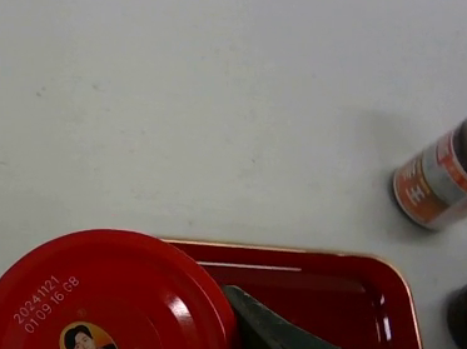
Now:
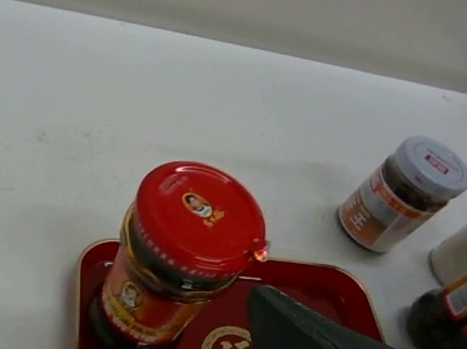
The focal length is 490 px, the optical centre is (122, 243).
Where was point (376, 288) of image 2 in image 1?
[422, 276]
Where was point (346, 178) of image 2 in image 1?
[411, 131]
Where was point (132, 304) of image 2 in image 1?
hidden
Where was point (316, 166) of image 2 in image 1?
[375, 117]
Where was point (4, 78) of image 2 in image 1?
[5, 13]
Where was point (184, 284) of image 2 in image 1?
out of view
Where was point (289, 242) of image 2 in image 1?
[328, 217]
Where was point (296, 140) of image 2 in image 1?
[354, 81]
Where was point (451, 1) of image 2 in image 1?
out of view
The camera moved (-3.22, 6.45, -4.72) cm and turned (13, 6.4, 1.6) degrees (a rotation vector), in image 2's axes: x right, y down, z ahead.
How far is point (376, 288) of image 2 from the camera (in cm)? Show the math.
In image 1: (422, 276)
Lens distortion: small
Corrected for the turn = (422, 276) rotated by (-13, -6.4, -1.6) degrees = (363, 378)
Parallax in y = 378 - 288 = 90 px
Pixels from centre = 378 - 243 = 135 px
Depth = (focal length * move down - pixels from centre * move ahead) / parallax = (490 * 6.45 - 135 * (-4.72)) / 90 = (3160.5 - (-637.2)) / 90 = 3797.7 / 90 = 42.2 cm
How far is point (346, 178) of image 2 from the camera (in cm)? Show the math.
In image 1: (411, 131)
Lens distortion: small
Corrected for the turn = (411, 131) rotated by (-13, -6.4, -1.6) degrees = (334, 241)
Parallax in y = 241 - 178 = 63 px
Pixels from centre = 241 - 243 = -2 px
Depth = (focal length * move down - pixels from centre * move ahead) / parallax = (490 * 6.45 - (-2) * (-4.72)) / 63 = (3160.5 - 9.44) / 63 = 3151.06 / 63 = 50.0 cm
